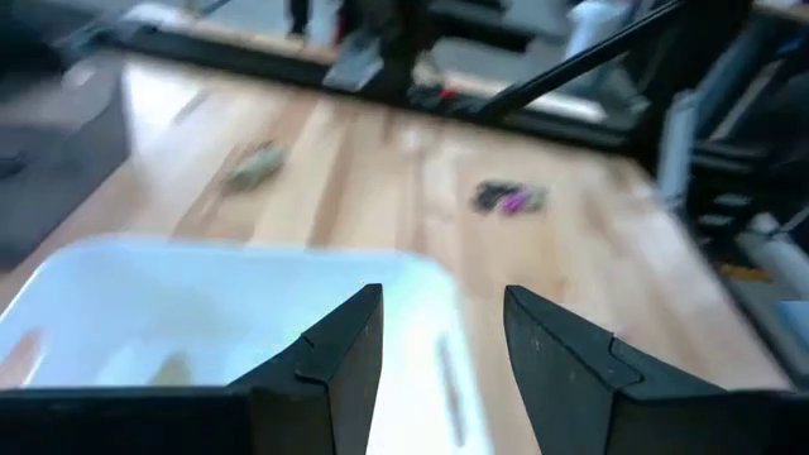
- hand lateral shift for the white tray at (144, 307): left: 156 mm
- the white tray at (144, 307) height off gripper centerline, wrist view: down: 61 mm
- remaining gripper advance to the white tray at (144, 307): 99 mm
